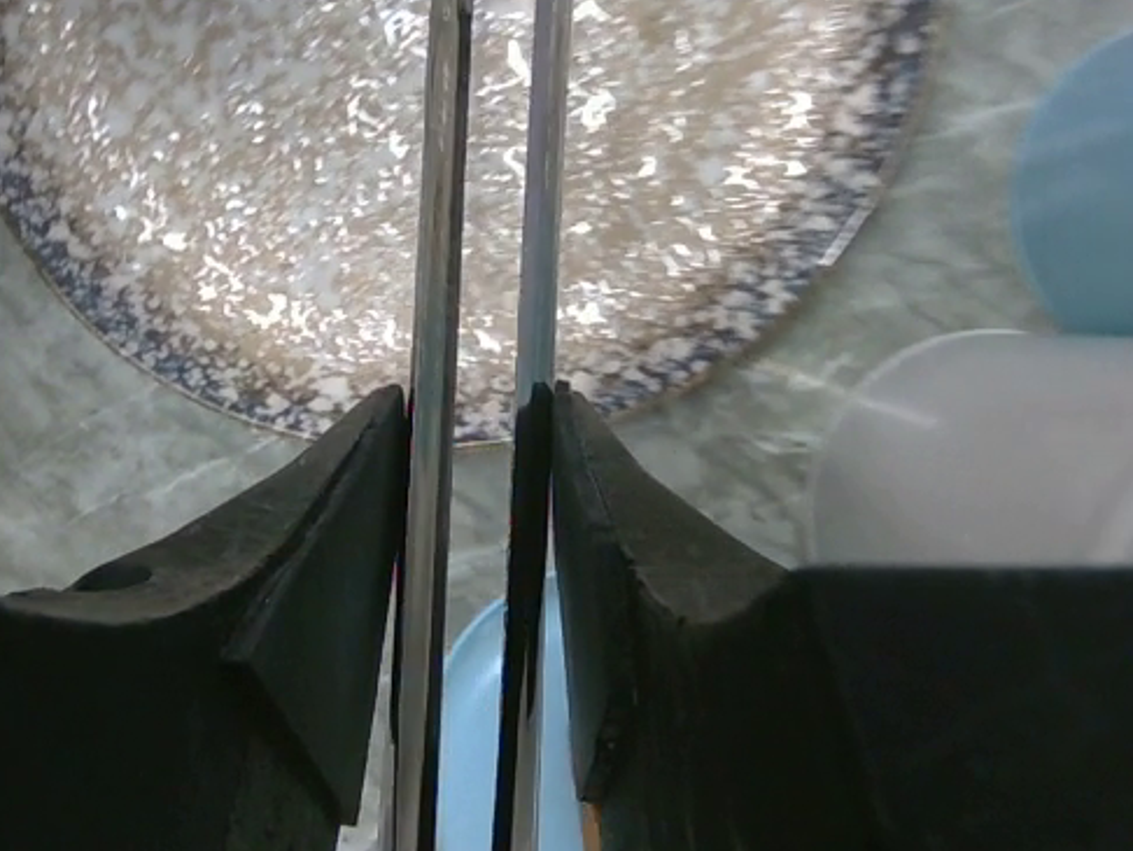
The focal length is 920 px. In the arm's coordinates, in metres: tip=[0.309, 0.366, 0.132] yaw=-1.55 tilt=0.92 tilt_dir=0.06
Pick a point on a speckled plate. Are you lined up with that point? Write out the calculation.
Speckled plate: pixel (187, 8)
Going straight down, the gripper lands at: (510, 378)
Error right in the image: about -0.093 m
Error up in the image: about 0.107 m
Image right, in the arm's axes = (cos(yaw), sin(yaw)) = (cos(-1.55), sin(-1.55)) = (0.021, -1.000)
Image up, in the arm's axes = (-sin(yaw), cos(yaw)) = (1.000, 0.021)
Move = error right * image right + error up * image up = -0.093 * (0.021, -1.000) + 0.107 * (1.000, 0.021) = (0.105, 0.095) m
Goal = tip + move = (0.309, 0.366) + (0.105, 0.095) = (0.414, 0.461) m
Distance to move = sqrt(0.105^2 + 0.095^2) = 0.142 m
Lined up (within 0.02 m)? 0.142 >= 0.02, so no
